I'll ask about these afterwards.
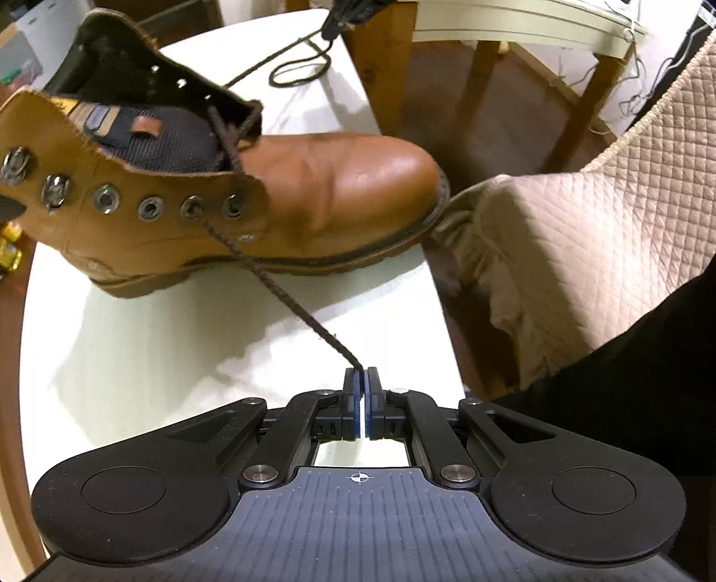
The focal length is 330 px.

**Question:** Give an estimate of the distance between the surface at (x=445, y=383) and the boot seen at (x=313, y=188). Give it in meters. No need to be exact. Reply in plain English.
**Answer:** It comes to 0.15 meters.

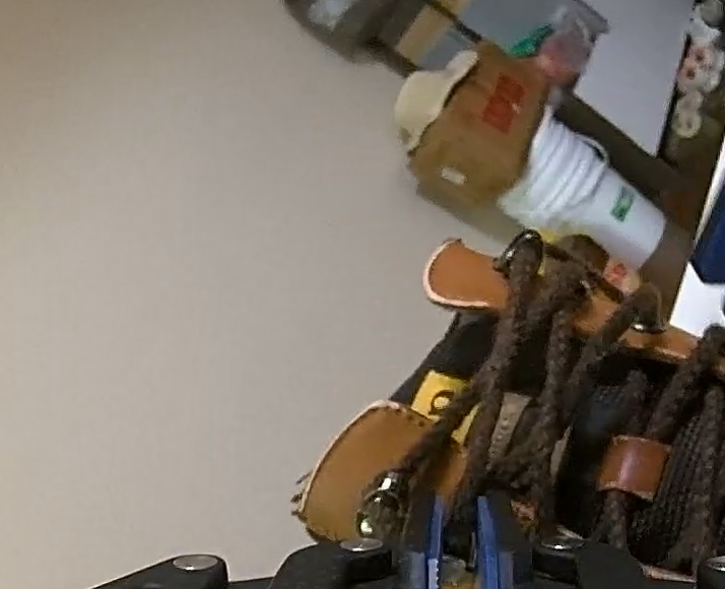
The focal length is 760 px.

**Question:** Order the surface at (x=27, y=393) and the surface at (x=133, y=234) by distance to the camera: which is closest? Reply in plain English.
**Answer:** Closer: the surface at (x=27, y=393)

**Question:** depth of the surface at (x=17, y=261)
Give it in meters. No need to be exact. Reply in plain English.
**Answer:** About 1.68 meters.

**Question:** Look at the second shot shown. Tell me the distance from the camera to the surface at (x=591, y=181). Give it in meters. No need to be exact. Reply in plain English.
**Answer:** It's 2.08 meters away.

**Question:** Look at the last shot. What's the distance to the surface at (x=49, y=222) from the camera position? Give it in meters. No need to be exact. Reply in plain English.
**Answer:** Approximately 1.75 meters.

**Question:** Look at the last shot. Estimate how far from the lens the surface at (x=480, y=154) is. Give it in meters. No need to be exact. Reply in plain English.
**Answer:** 2.04 meters or so.

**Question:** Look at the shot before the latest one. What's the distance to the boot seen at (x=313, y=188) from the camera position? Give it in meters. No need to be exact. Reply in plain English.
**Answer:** 0.18 meters.

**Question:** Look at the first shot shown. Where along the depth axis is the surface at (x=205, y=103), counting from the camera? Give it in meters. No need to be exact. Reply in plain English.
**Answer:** 0.15 meters, roughly.

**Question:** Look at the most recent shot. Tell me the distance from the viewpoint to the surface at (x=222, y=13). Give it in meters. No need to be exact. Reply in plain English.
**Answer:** Around 2.20 meters.

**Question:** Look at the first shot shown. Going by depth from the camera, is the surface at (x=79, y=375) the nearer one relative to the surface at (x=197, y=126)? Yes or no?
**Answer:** no

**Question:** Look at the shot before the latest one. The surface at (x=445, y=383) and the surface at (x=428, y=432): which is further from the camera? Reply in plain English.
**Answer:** The surface at (x=445, y=383), it's more distant.

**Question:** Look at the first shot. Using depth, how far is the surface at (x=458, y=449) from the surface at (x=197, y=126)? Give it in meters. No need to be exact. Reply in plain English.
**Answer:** Somewhere around 0.18 meters.

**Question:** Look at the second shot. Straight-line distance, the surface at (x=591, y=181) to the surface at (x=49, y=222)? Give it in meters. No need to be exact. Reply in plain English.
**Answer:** The distance is about 1.45 meters.

